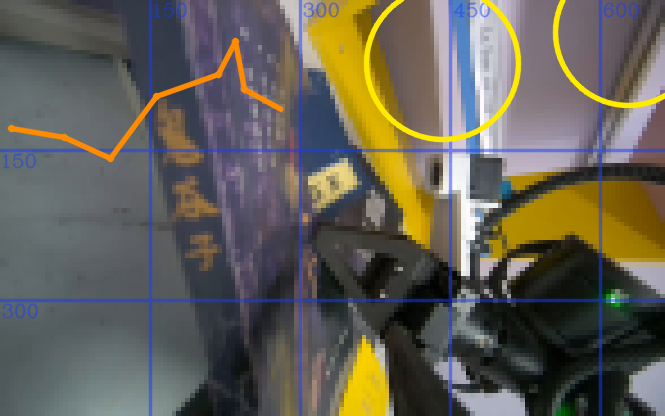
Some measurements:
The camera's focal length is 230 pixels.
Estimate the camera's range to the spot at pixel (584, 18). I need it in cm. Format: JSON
{"estimate_cm": 37.6}
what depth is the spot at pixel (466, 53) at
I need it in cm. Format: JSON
{"estimate_cm": 22.5}
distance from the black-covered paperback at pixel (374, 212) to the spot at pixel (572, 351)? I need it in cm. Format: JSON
{"estimate_cm": 20.4}
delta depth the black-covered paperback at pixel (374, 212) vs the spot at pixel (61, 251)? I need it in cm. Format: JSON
{"estimate_cm": 22.5}
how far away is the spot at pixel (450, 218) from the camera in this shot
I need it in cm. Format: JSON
{"estimate_cm": 18.9}
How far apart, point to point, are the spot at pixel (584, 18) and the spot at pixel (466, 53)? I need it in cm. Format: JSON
{"estimate_cm": 35.0}
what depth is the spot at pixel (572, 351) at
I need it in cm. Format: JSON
{"estimate_cm": 16.1}
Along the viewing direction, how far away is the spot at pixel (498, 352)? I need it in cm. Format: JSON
{"estimate_cm": 17.0}
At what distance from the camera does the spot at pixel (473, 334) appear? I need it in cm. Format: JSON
{"estimate_cm": 16.6}
